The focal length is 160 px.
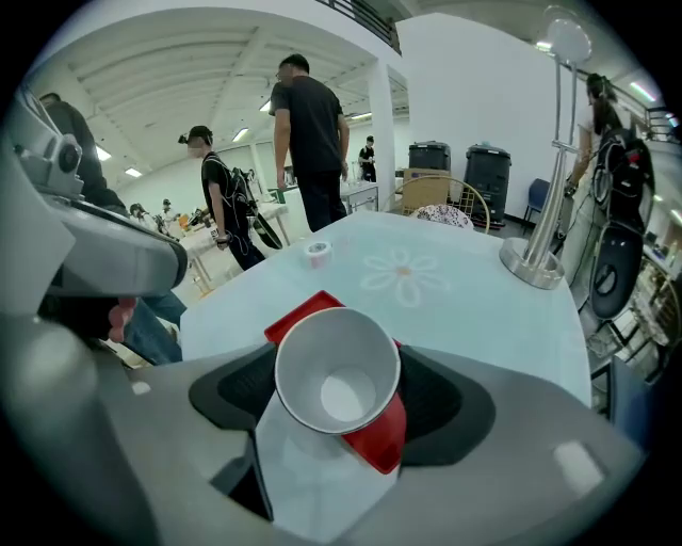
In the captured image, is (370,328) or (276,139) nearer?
(370,328)

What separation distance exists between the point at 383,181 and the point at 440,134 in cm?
125.8

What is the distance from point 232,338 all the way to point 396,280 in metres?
0.269

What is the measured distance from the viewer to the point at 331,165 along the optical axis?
36.96 inches

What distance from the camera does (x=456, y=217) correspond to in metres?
0.699

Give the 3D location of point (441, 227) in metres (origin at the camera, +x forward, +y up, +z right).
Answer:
(0.383, 0.109, 0.274)

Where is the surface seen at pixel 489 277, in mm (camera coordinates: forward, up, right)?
(220, -16, 261)

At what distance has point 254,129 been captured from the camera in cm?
351.8

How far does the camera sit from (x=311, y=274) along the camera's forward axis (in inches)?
11.92

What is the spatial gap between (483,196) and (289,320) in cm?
247.2

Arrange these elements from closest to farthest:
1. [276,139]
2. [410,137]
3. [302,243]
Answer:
[302,243]
[276,139]
[410,137]

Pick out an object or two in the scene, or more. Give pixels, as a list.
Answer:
- flat red rectangular tray (304, 314)
- smooth white tapered cup (336, 382)

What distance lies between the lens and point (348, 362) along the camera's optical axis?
0.357ft

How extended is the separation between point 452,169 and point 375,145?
4.135 feet

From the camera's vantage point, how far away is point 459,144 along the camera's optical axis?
1713 millimetres

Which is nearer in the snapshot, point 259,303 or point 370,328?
point 370,328

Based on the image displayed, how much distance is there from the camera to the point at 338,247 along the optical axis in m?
0.369

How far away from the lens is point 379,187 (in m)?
2.293
